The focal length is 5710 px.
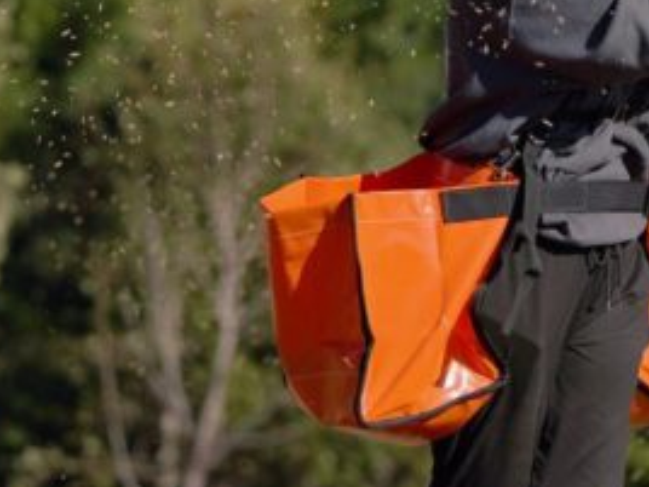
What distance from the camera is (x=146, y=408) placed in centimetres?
7508

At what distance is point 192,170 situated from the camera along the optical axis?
66.6 m

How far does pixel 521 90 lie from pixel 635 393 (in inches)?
29.7

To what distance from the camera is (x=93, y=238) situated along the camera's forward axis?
248 feet

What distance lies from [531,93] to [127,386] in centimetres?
6522

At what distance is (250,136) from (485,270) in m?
55.5

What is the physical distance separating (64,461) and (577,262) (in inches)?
2528

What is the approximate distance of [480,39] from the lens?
986 centimetres

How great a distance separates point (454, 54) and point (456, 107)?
0.32 feet

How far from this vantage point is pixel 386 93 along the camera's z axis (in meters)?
65.3

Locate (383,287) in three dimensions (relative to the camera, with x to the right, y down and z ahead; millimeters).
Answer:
(100, 73, 9622)

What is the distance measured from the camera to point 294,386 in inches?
389

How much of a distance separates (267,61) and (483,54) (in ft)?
180

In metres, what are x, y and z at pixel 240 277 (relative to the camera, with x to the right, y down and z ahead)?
(-1.00, 0.41, 68.28)

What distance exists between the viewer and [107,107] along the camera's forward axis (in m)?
70.0

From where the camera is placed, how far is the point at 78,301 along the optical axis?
75.7 m

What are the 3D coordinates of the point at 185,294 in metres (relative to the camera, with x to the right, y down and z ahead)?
(-1.75, 0.64, 71.89)

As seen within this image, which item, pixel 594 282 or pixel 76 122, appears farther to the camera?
pixel 76 122

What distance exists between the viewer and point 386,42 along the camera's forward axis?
5481cm

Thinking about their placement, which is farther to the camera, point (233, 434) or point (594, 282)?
point (233, 434)

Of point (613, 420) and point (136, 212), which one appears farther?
point (136, 212)
